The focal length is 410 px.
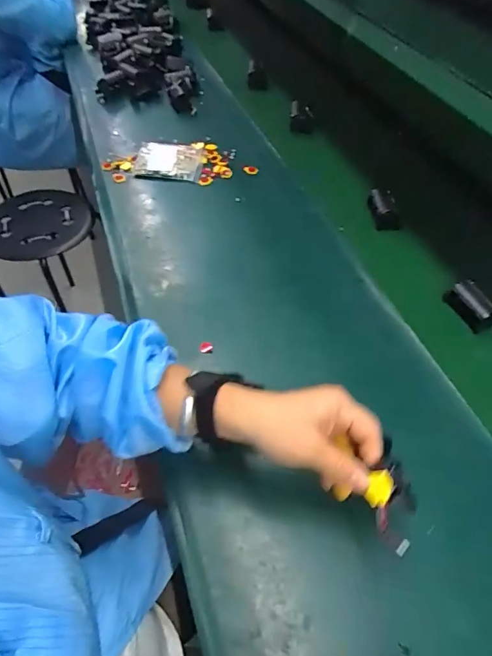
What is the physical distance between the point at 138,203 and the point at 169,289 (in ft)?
0.77

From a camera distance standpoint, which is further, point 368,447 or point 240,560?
point 240,560

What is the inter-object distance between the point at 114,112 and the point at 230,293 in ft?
2.33

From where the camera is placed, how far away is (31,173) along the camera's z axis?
1.54 m

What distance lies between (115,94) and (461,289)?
976 mm

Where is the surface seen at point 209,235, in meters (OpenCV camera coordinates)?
(-0.061, -0.158, 0.700)

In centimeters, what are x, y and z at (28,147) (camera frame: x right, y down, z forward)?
(-80.7, -67.0, 152.9)

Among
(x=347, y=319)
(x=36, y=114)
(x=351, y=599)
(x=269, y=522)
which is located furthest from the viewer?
(x=36, y=114)

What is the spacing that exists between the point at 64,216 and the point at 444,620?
4.181ft

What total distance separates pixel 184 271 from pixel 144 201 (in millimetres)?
207

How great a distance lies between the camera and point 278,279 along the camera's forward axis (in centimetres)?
60.4

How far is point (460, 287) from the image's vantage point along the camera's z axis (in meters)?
0.56

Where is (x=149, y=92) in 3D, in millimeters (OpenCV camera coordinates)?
(-245, -598, 1042)

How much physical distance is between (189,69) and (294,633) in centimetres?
115.1

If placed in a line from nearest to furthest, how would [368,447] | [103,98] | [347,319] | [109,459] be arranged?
[368,447], [347,319], [103,98], [109,459]

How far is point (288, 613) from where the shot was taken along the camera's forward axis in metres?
0.36

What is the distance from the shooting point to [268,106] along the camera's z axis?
1.05m

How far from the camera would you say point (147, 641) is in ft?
1.36

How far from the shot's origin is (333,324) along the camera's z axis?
0.56 m

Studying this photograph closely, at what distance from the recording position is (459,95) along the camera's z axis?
1.20 meters

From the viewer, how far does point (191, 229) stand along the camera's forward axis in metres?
0.71

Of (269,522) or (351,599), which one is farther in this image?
(269,522)

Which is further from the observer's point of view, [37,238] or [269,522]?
[37,238]
